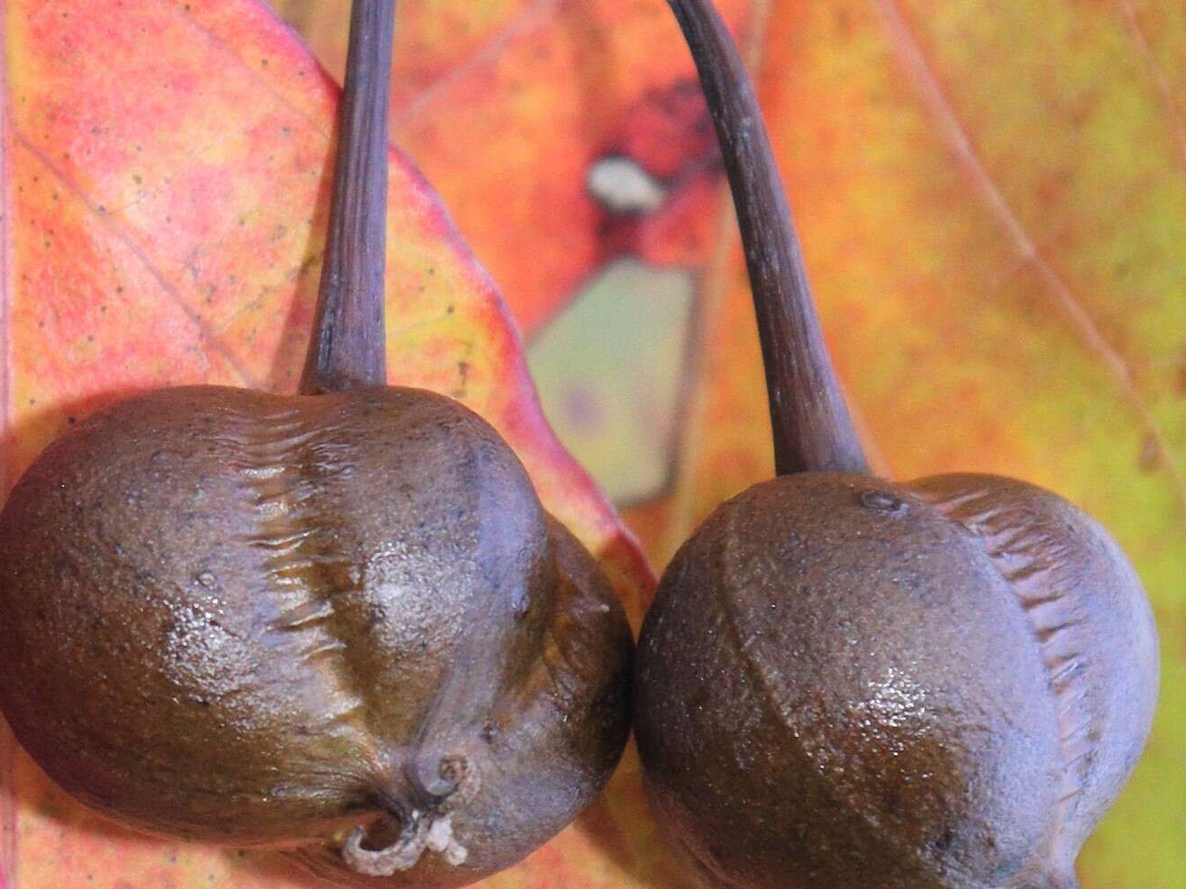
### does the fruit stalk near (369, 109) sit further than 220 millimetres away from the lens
no

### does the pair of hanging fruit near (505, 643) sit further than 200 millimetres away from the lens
no

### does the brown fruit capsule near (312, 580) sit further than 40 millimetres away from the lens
yes

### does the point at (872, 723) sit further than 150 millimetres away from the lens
no

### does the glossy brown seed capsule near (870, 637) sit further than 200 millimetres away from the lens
no

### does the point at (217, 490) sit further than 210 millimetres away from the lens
no

